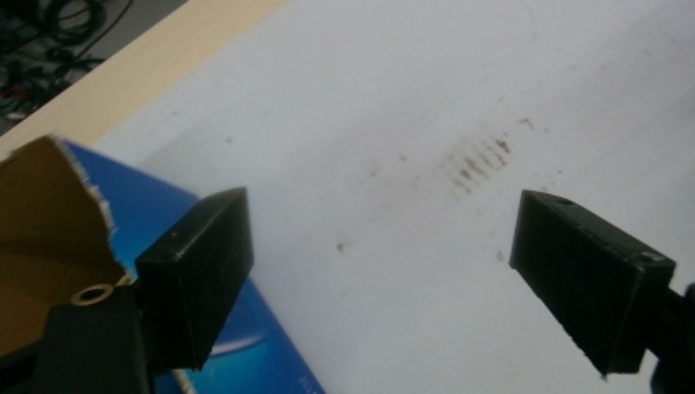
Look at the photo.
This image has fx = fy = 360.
### how far is it the stained white sheet at (426, 123) to the blue box at (245, 345)
0.248 m

### What distance is there between the spot at (487, 317) and the spot at (63, 204)?
It comes to 0.340 m.

### Between the blue box at (245, 345) and the stained white sheet at (426, 123), which is further from where the shot was taken?
I think the stained white sheet.

### If I drew a straight line from the spot at (587, 370) to the spot at (277, 135), how long would it be?
Around 0.346 m.

### Find the distance between the spot at (277, 135) and the camera.
Roughly 0.355 m.

